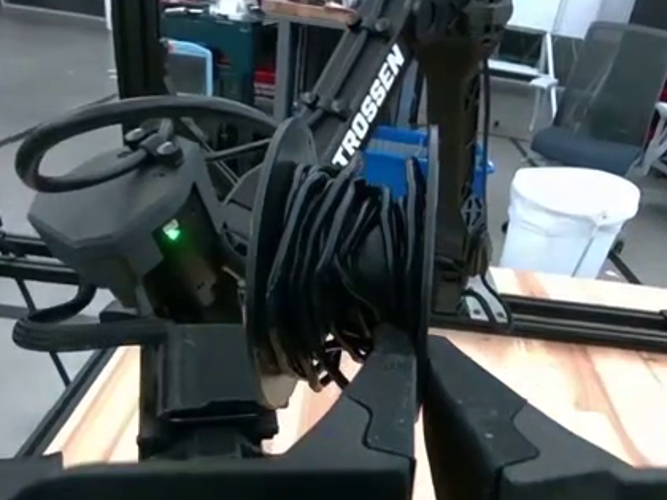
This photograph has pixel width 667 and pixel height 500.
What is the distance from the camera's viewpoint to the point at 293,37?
2.310 meters

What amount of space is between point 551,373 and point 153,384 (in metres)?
0.484

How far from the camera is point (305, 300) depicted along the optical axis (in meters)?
0.119

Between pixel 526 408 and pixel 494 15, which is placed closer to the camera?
pixel 526 408

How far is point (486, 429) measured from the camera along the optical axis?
64mm

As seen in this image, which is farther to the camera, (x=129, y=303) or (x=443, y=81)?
(x=443, y=81)

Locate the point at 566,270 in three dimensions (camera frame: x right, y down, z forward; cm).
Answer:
(81.6, 7.2, 173.7)

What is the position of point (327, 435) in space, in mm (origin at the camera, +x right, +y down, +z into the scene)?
(-1, 23, 62)

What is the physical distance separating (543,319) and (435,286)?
15.9 cm

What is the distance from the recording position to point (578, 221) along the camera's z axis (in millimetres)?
1612

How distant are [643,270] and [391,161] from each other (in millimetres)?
1604

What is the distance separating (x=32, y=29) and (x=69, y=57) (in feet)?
2.764

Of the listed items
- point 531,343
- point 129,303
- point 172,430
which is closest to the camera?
point 172,430

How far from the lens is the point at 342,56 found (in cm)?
35.6

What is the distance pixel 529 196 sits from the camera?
167.4 centimetres

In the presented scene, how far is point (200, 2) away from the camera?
2.225m

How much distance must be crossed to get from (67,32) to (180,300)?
21.085 feet

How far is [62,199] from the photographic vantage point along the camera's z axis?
0.238 meters

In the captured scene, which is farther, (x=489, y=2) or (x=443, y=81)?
(x=443, y=81)

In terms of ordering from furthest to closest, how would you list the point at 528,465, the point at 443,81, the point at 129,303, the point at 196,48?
1. the point at 196,48
2. the point at 443,81
3. the point at 129,303
4. the point at 528,465

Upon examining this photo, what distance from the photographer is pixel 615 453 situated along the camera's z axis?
0.479 metres

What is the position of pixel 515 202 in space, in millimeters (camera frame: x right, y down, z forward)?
(634, -165, 1746)

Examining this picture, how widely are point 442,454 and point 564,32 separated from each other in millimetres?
5037
